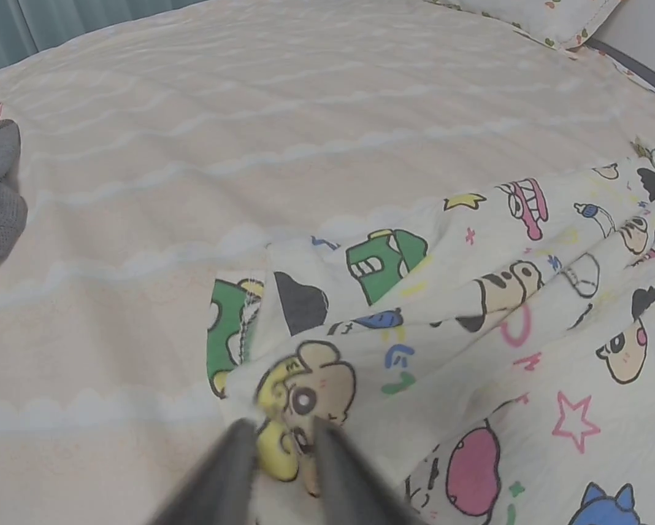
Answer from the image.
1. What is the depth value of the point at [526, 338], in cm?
10.7 centimetres or so.
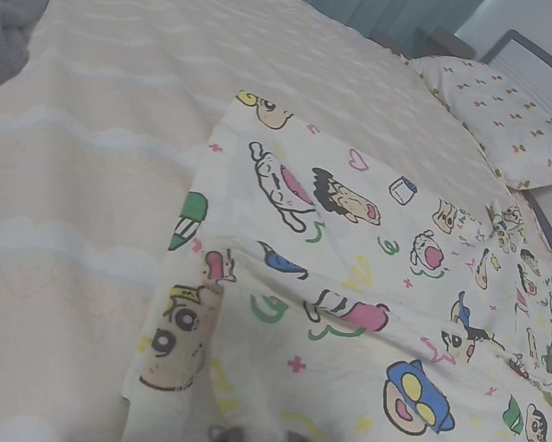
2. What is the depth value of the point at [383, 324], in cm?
11.3 centimetres or so.
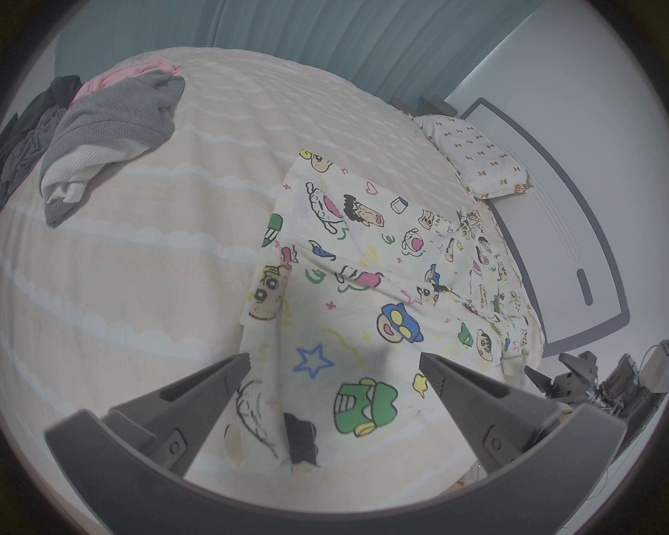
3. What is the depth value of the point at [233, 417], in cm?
8.0 centimetres or so.
